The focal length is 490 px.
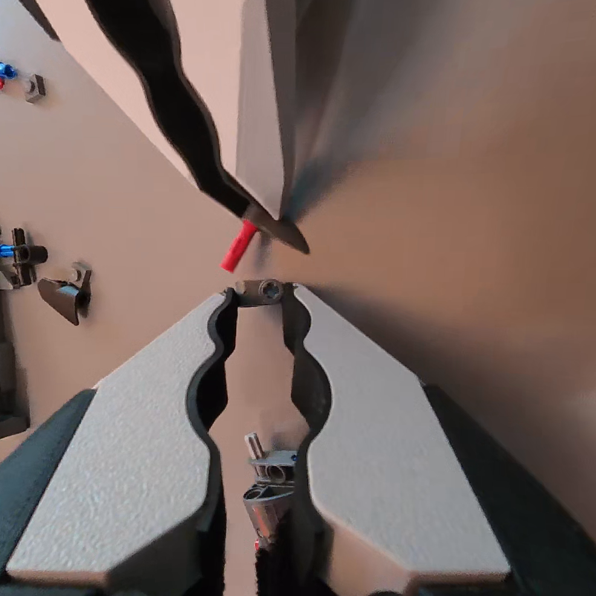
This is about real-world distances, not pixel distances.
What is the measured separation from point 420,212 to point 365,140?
2.6 centimetres

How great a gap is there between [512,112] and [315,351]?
79mm

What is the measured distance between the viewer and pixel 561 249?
0.13 metres

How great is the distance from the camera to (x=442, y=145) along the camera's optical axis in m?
0.14

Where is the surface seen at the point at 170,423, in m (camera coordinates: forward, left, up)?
(0.083, 0.023, -0.023)

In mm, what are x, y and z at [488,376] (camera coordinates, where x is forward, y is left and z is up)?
(133, -50, -22)

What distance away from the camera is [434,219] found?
13.8 cm

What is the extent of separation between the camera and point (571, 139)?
0.12 metres

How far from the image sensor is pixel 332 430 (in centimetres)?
8.3

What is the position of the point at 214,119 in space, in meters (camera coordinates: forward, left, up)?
(0.119, 0.020, 0.042)

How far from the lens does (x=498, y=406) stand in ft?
0.43

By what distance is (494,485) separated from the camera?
0.07 m

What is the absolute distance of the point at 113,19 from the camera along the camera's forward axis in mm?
117

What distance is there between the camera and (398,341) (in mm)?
142
